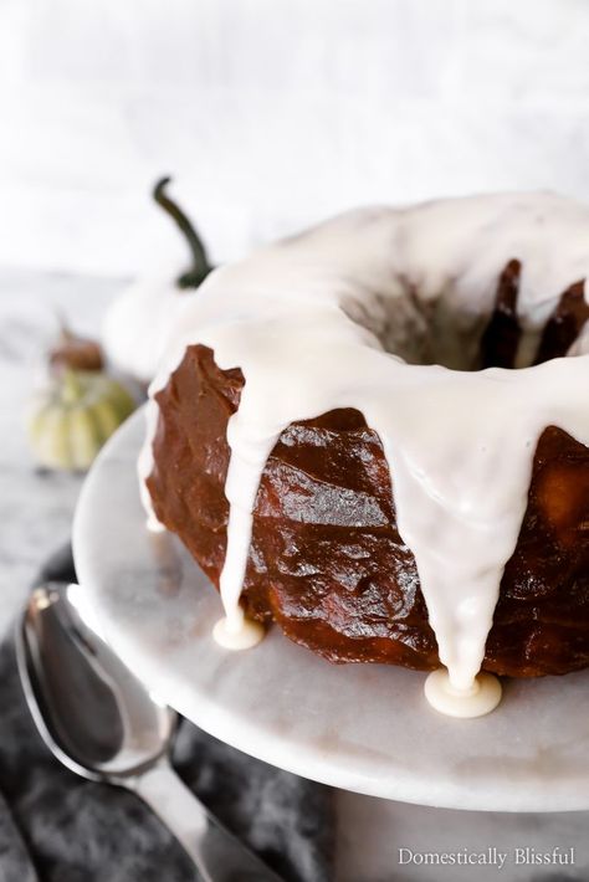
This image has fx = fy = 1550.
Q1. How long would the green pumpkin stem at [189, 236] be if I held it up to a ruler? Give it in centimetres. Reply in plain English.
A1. Best guess, 5.0 centimetres.

